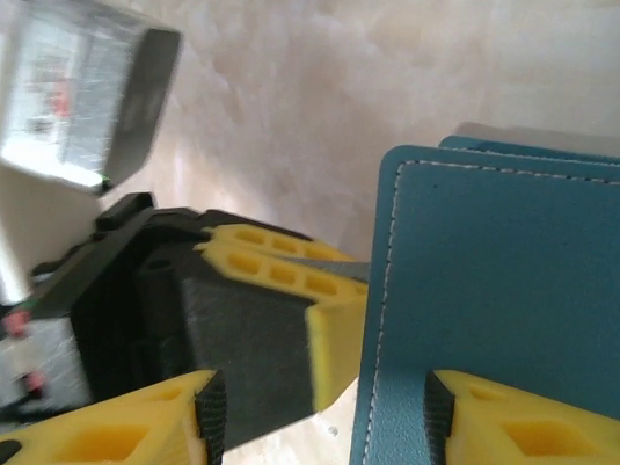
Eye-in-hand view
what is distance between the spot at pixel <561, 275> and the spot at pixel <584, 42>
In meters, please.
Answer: 0.066 meters
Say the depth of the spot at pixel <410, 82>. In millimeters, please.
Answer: 153 millimeters
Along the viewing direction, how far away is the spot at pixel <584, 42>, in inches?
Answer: 4.3 inches
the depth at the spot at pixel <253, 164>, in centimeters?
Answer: 23.5 centimeters
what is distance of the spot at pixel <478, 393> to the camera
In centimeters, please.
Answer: 7.9 centimeters
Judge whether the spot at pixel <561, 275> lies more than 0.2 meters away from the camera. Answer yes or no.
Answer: no
